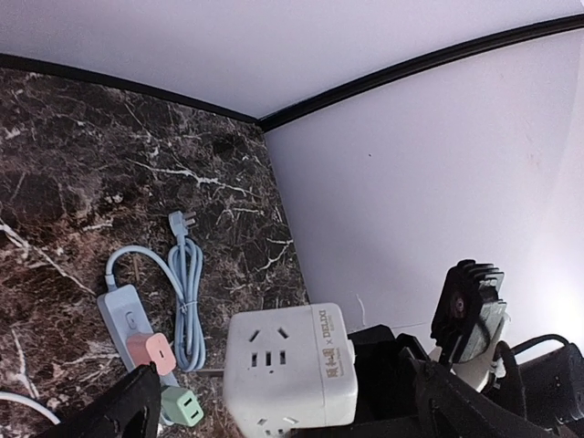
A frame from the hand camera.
Camera distance of the spot at (222, 419)? Roughly is fine.
Answer: 40 centimeters
Camera distance of the spot at (454, 152)? Roughly is fine.
Answer: 64 centimeters
Camera distance of the spot at (170, 382)? Roughly is fine.
Answer: 32 centimeters
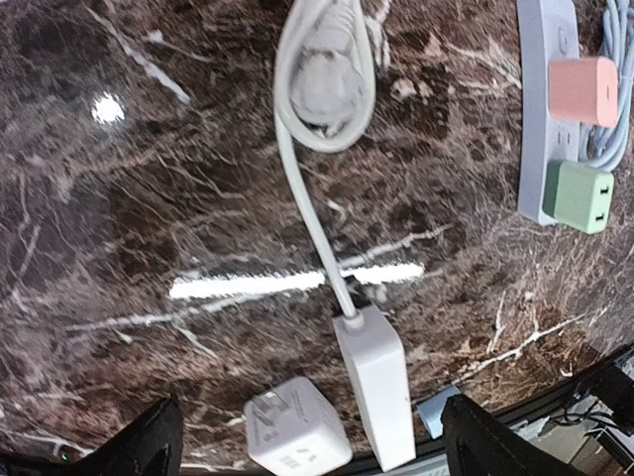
Camera distance of the spot at (157, 136)? Roughly is fine.
Answer: 17 centimeters
Camera distance of the spot at (414, 322)? Roughly is fine.
Answer: 25 centimeters
Camera distance of the spot at (116, 14)? Roughly is fine.
Answer: 14 centimeters
